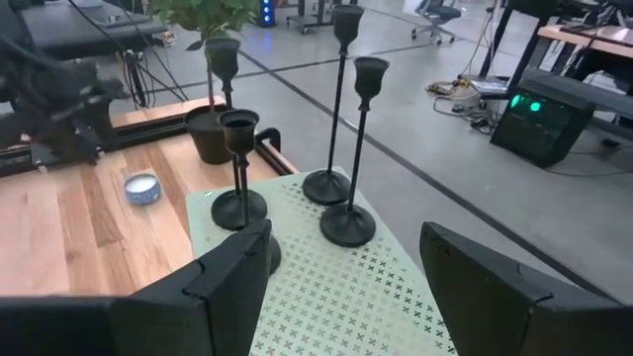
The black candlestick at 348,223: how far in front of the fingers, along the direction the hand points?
Looks like 24.5 cm.
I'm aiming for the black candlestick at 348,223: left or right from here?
Should be right.
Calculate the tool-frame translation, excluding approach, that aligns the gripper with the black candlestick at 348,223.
You'd move 2.7 cm right and 13.0 cm down.
